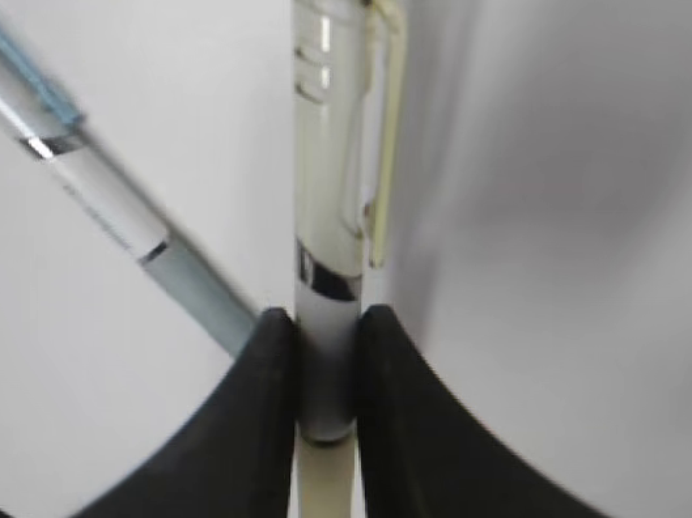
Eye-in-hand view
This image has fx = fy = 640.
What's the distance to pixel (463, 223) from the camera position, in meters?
0.162m

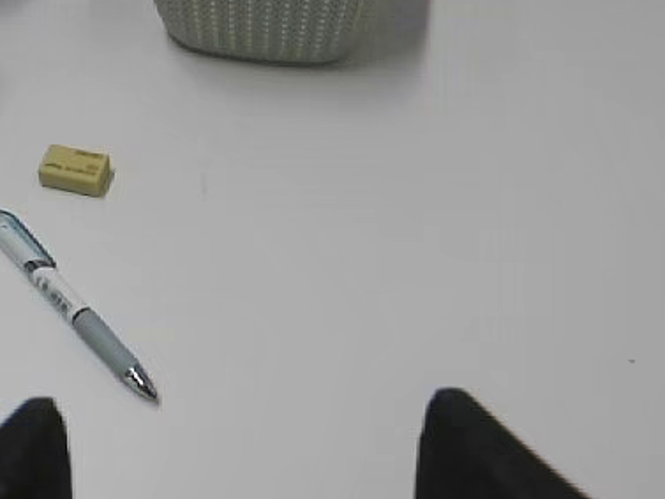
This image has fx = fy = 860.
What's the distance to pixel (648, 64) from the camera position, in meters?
0.548m

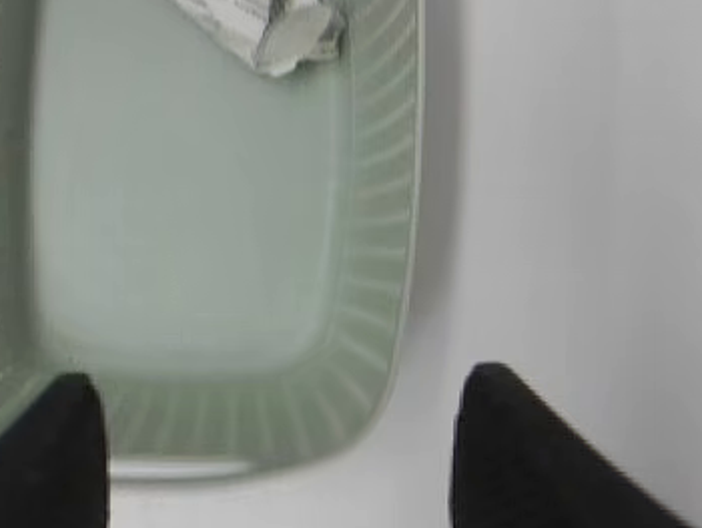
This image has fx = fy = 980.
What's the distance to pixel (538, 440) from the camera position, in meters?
0.100m

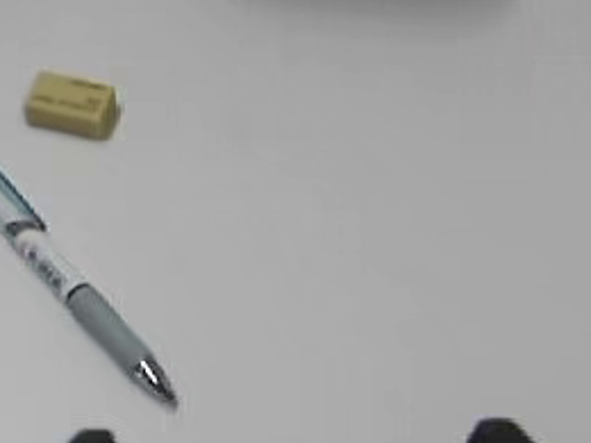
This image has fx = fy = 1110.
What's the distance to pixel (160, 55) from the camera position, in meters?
0.479m

